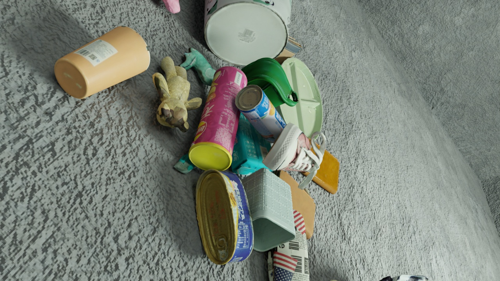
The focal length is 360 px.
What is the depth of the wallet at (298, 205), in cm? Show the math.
Opposite edges: (278, 171), (310, 238)
Physical size across the view ~ 15.9 cm
Size in the image = sqrt((310 - 278)**2 + (238 - 171)**2) = 74 px
Depth = focal length * physical size / size in the image = 360 * 15.9 / 74 = 77.4 cm
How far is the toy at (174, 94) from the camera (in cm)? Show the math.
Opposite edges: (169, 57), (169, 127)
Physical size across the view ~ 12.3 cm
Size in the image = 127 - 57 = 70 px
Depth = focal length * physical size / size in the image = 360 * 12.3 / 70 = 63.3 cm
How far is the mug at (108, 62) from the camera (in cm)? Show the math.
Opposite edges: (59, 84), (145, 41)
Physical size across the view ~ 14.1 cm
Size in the image = sqrt((145 - 59)**2 + (84 - 41)**2) = 96 px
Depth = focal length * physical size / size in the image = 360 * 14.1 / 96 = 52.9 cm
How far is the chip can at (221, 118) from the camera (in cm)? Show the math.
Opposite edges: (227, 66), (206, 170)
Physical size across the view ~ 19.3 cm
Size in the image = sqrt((227 - 206)**2 + (170 - 66)**2) = 106 px
Depth = focal length * physical size / size in the image = 360 * 19.3 / 106 = 65.5 cm
